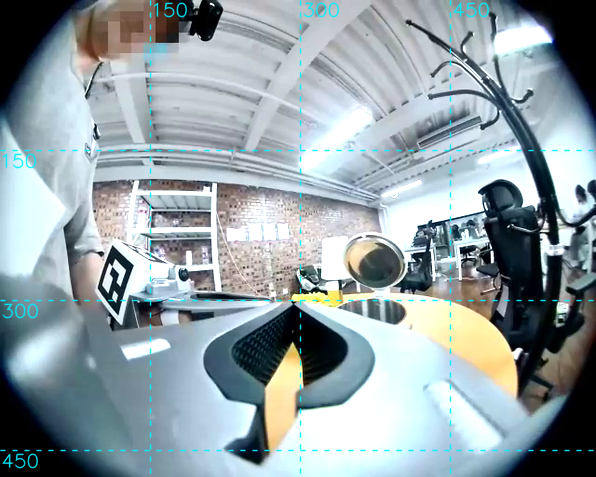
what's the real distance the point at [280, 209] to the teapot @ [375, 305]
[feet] 8.5 feet
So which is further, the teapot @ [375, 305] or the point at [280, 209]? the point at [280, 209]
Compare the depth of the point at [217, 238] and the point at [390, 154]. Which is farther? the point at [390, 154]
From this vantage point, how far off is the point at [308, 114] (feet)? 4.3 feet
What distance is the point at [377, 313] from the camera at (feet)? 0.8 feet
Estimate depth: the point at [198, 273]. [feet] 5.8 feet
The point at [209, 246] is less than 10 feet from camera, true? yes
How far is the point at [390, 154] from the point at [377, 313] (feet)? 12.1 feet
